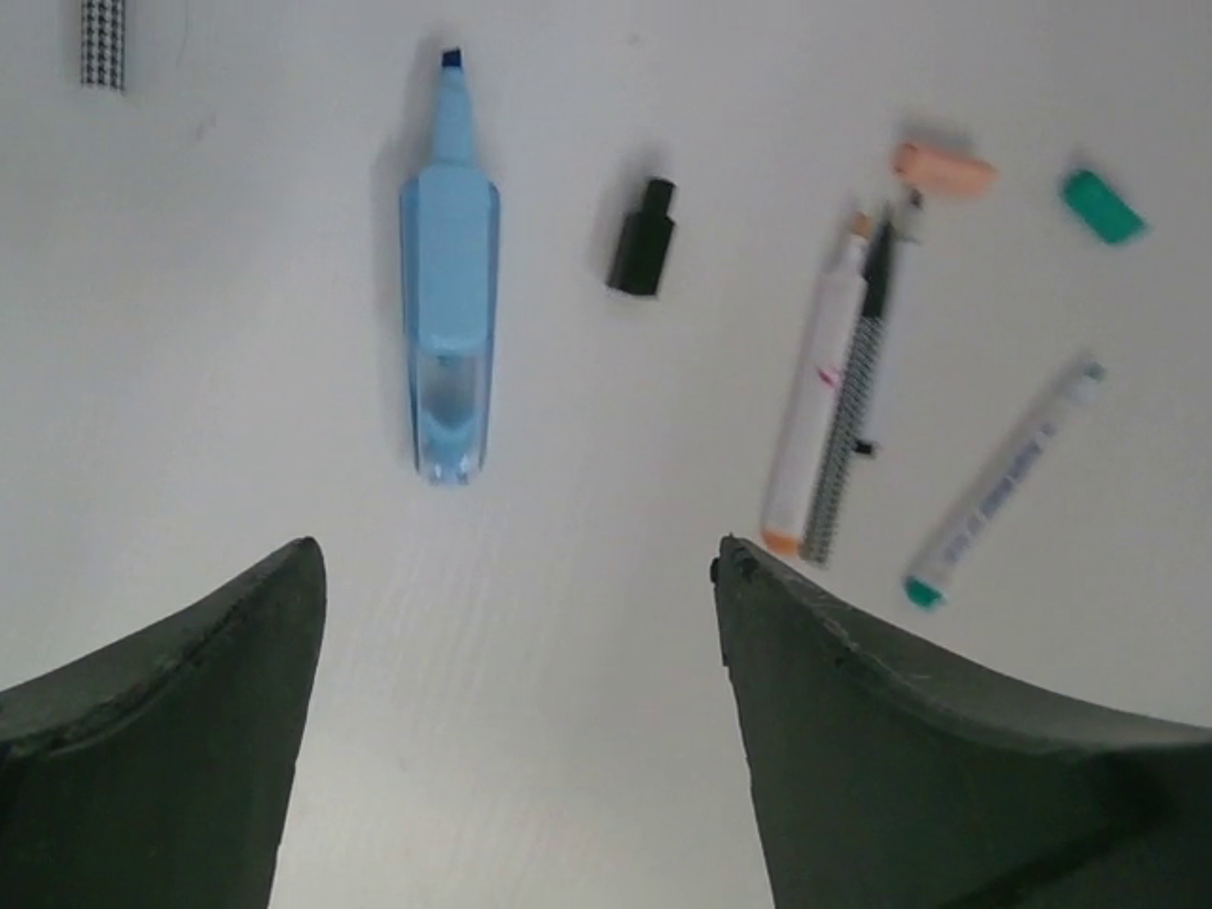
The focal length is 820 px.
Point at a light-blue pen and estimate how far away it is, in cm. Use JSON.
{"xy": [449, 197], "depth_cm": 21.6}
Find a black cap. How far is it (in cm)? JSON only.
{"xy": [650, 228], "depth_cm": 23.4}
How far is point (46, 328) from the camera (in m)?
0.20
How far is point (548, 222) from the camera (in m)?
0.23
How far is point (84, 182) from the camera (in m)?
0.20
